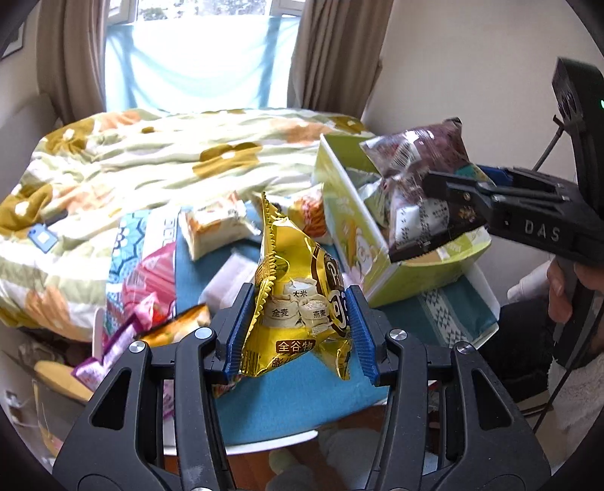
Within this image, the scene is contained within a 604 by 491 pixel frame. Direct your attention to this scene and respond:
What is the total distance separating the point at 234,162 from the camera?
2.622ft

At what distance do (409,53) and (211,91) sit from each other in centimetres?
125.4

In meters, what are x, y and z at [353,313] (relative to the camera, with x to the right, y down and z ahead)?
(0.023, 0.037, 0.099)

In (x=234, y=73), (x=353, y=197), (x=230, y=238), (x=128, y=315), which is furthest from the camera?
(x=234, y=73)

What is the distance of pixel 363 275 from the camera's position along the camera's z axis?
313mm

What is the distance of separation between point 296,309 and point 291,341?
0.01m

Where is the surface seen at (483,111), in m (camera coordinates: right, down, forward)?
(0.759, -0.505, 0.652)

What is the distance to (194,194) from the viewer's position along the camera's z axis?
67.8 cm

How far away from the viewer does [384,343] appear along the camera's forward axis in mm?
72

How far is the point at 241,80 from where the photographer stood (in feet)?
4.12

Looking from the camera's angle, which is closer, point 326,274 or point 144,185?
point 326,274

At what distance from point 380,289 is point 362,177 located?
0.23 m

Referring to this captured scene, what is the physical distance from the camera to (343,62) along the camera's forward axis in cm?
123.4

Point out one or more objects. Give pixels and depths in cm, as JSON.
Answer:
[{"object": "green box", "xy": [359, 230], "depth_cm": 31.0}, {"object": "gold bag", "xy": [302, 298], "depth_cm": 10.4}, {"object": "tabletop", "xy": [302, 397], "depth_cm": 24.1}]

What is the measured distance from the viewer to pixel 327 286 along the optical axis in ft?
0.36

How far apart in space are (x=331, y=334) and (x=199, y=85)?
1.60 metres

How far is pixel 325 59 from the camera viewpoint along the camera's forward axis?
115.3 centimetres

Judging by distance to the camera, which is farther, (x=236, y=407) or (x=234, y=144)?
(x=234, y=144)
